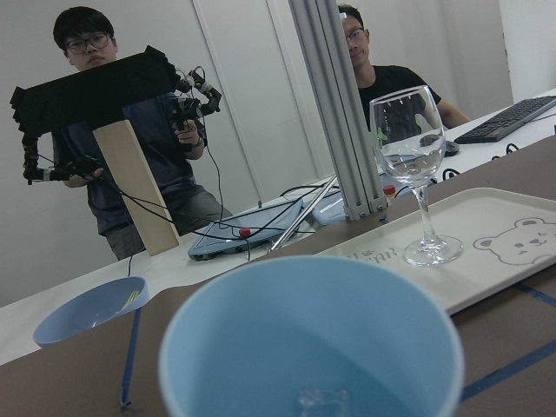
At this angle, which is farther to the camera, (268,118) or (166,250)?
(268,118)

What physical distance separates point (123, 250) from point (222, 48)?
141.7 centimetres

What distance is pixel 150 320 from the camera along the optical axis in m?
0.570

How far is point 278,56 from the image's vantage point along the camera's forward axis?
2.453 m

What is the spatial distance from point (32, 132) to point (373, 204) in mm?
925

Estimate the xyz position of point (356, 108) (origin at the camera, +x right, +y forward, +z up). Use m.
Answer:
(0.120, 0.620, 0.158)

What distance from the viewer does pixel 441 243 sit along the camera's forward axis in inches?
19.48

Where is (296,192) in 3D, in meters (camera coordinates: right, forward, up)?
(0.057, 1.274, 0.058)

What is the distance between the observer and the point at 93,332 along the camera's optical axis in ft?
1.945

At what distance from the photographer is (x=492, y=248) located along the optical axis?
0.460 m

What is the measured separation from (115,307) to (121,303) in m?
0.011

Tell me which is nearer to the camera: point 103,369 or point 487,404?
point 487,404

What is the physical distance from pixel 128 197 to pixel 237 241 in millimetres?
377

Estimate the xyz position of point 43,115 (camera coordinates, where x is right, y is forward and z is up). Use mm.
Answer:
(-619, 1060, 252)

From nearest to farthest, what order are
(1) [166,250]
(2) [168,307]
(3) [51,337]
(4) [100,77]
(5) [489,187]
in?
(2) [168,307] → (5) [489,187] → (3) [51,337] → (4) [100,77] → (1) [166,250]

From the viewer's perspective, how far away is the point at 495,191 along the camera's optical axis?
577mm

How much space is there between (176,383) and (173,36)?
95.51 inches

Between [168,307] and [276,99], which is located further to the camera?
[276,99]

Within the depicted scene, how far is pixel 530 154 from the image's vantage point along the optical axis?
2.297 ft

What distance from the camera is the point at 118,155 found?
3.710 ft

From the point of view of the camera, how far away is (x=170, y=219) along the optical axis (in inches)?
48.38

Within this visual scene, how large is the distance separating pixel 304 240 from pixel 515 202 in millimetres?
305

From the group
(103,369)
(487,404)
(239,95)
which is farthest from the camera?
(239,95)
